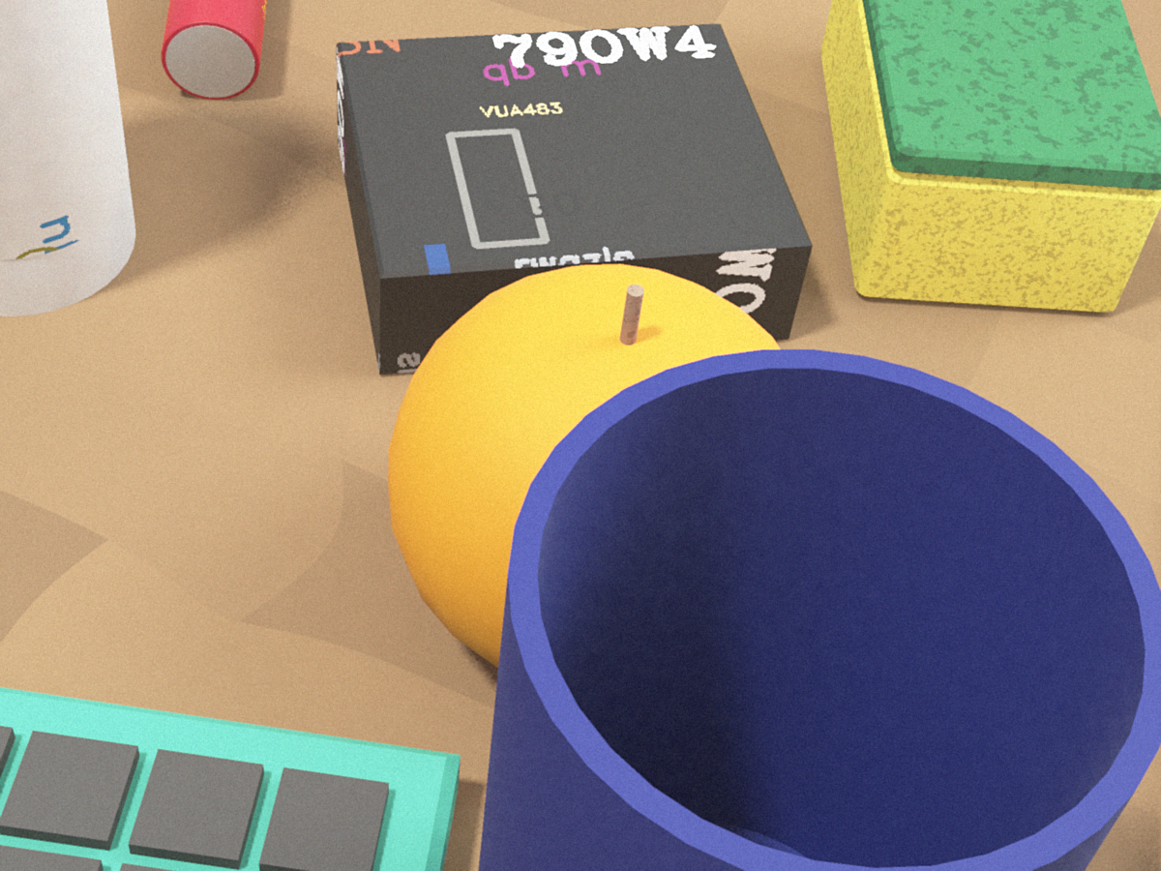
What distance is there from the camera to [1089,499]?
0.639 feet

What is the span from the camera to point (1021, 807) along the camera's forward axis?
21.9 cm

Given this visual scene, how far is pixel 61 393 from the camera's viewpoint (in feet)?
1.095

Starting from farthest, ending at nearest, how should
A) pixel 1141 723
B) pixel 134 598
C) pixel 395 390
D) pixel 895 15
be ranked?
pixel 895 15
pixel 395 390
pixel 134 598
pixel 1141 723

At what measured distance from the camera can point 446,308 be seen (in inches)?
13.11

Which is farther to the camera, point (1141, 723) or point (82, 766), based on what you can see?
point (82, 766)

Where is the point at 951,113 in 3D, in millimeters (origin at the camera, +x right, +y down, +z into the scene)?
(72, -63, 348)

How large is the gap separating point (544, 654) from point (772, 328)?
0.191m

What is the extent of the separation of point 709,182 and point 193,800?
15.7cm

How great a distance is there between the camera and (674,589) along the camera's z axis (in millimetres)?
233

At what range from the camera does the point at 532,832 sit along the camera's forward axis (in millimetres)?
187

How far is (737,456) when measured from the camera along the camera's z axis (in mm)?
215

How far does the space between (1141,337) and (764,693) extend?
0.518 ft

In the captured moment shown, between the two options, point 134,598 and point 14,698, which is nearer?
point 14,698

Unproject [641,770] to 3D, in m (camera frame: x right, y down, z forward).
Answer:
(0.009, 0.050, 0.268)

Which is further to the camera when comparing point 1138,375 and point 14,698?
point 1138,375

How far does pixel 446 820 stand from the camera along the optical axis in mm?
269

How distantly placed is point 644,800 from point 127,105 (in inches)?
10.62

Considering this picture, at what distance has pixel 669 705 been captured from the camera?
255 mm

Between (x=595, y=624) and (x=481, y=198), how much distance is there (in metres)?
0.133

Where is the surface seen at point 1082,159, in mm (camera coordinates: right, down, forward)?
(96, -53, 342)

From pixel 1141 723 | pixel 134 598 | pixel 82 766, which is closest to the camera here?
pixel 1141 723

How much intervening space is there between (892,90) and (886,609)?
0.498 feet
